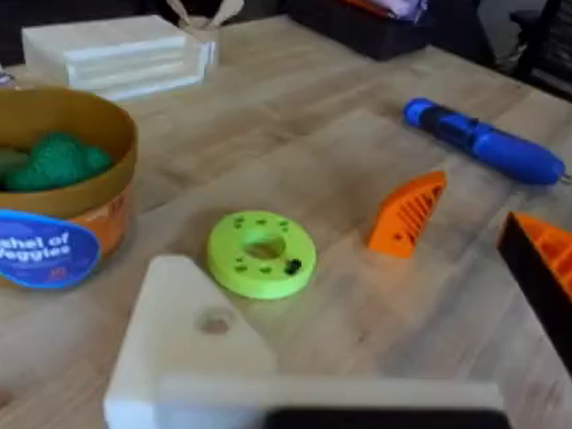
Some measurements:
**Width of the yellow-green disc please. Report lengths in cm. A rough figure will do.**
The true width of the yellow-green disc is 9 cm.

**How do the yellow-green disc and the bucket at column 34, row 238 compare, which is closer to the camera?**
In the depth comparison of the yellow-green disc and the bucket at column 34, row 238, the closer one is the bucket.

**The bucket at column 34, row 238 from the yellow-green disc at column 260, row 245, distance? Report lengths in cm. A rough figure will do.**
The straight-line distance between the bucket at column 34, row 238 and the yellow-green disc at column 260, row 245 is 18 cm.

